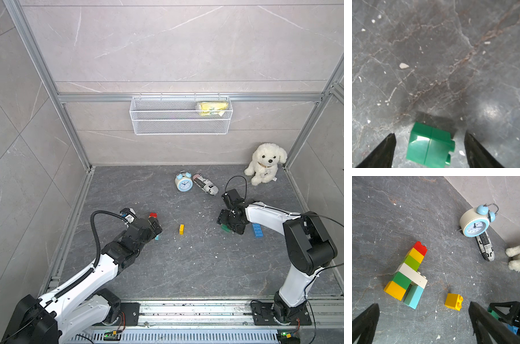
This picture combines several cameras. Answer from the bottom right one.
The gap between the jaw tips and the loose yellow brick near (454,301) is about 16.0 cm.
